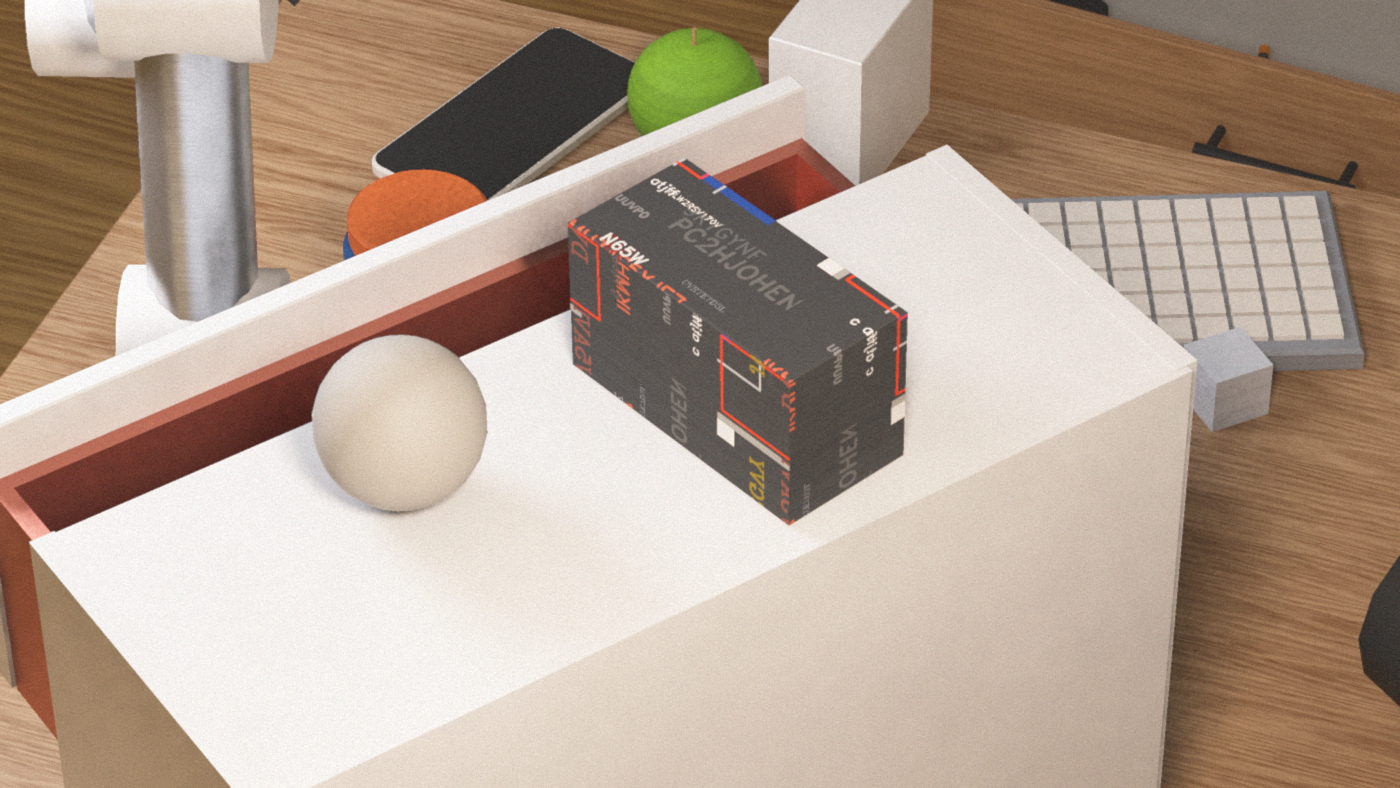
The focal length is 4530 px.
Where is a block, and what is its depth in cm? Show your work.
Position in the image: (1230, 379)
Edge pixels: (1216, 334), (1243, 421)
Size in pixels = √((1243 − 1216)² + (421 − 334)²) = 91 px
Actual size ≈ 4.5 cm
Depth = focal length × actual size ÷ size in pixels = 4530 × 4.5 ÷ 91 = 224.0 cm
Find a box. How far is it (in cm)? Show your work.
Position in the image: (738, 339)
Edge pixels: (578, 217), (899, 457)
Size in pixels = √((899 − 578)² + (457 − 217)²) = 401 px
Actual size ≈ 15.5 cm
Depth = focal length × actual size ÷ size in pixels = 4530 × 15.5 ÷ 401 = 175.1 cm
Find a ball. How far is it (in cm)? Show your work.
Position in the image: (399, 423)
Edge pixels: (400, 335), (400, 510)
Size in pixels = 510 − 335 = 175 px
Actual size ≈ 6.6 cm
Depth = focal length × actual size ÷ size in pixels = 4530 × 6.6 ÷ 175 = 170.8 cm
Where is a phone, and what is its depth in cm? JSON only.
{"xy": [517, 115], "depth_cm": 242.8}
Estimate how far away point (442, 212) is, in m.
2.159
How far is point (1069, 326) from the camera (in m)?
1.814
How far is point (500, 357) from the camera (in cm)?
180.2
